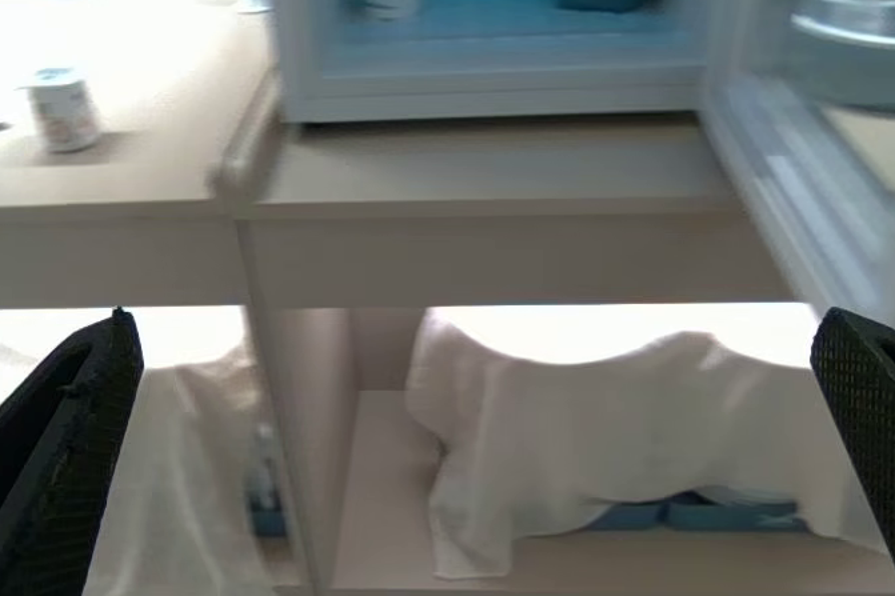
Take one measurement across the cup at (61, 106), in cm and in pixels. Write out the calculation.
Actual size ≈ 6.8 cm
Opposite edges: (48, 67), (76, 150)
Size in pixels = √((76 − 48)² + (150 − 67)²) = 88 px
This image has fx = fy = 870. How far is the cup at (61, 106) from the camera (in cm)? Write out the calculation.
Depth = focal length × actual size / size in pixels = 870 × 6.8 / 88 = 67.2 cm
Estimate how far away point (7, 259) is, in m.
0.699
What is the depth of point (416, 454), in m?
1.106
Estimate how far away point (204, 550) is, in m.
0.973
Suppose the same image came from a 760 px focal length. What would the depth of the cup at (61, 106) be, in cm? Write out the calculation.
Depth = focal length × actual size / size in pixels = 760 × 6.8 / 88 = 58.7 cm
